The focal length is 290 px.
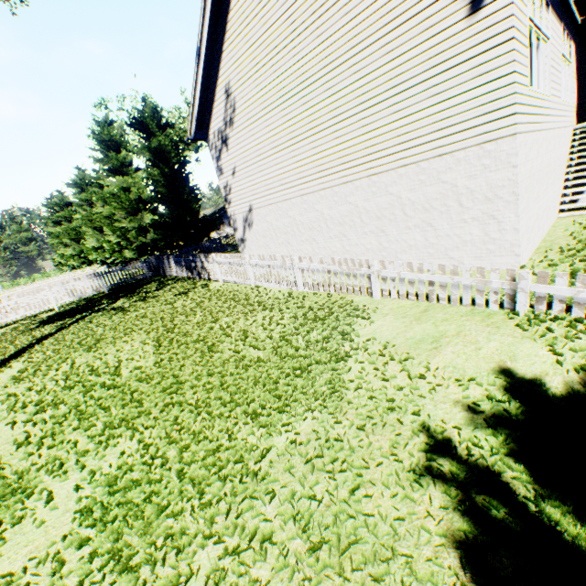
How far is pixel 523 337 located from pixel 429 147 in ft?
15.0

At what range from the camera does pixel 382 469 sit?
2785 mm

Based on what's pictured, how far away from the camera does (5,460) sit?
13.6 feet

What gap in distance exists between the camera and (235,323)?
23.2 feet

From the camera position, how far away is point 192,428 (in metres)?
3.83

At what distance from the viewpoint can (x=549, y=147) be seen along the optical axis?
8031 millimetres

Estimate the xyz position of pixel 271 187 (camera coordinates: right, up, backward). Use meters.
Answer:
(-0.76, 3.74, -10.38)

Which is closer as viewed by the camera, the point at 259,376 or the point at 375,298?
the point at 259,376

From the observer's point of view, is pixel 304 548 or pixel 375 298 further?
pixel 375 298

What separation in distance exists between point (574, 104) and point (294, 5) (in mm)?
12016

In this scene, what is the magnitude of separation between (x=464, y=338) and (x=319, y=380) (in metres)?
2.23

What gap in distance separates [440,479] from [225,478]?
204 centimetres

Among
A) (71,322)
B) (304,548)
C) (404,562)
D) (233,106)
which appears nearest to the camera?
(404,562)

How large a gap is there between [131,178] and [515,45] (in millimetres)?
29222

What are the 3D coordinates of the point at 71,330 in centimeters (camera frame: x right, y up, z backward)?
(-817, -137, -1083)

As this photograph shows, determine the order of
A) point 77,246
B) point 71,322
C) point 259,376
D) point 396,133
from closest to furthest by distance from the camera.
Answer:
point 259,376
point 396,133
point 71,322
point 77,246

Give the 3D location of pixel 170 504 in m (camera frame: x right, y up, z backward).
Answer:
(-1.19, -2.06, -2.85)

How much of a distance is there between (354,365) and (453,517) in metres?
2.18

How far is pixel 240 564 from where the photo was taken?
7.38 feet

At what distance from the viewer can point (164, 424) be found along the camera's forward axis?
3.97 meters

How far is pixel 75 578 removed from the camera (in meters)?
2.42

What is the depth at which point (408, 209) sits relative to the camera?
7281mm

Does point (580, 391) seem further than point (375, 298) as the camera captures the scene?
No
